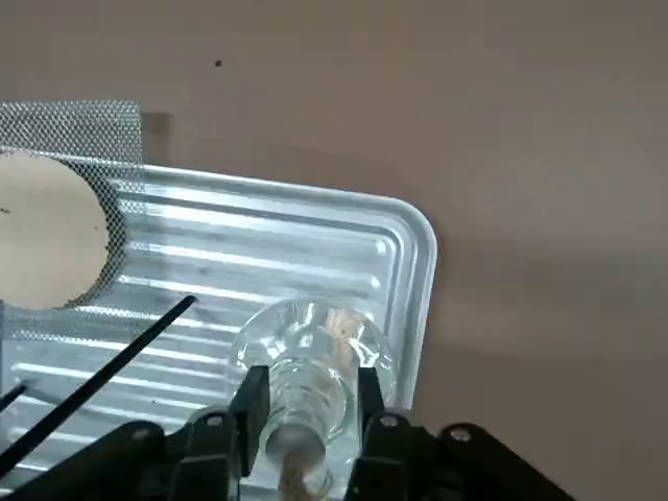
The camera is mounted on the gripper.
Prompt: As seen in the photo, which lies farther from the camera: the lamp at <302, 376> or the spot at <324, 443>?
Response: the lamp at <302, 376>

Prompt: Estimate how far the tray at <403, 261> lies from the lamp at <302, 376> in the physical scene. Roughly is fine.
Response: 9 cm

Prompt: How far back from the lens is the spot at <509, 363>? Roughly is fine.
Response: 23 cm

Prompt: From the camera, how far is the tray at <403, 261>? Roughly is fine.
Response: 22 cm

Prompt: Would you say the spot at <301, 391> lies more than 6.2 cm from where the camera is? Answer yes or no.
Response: yes

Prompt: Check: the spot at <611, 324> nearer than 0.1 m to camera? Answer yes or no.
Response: no

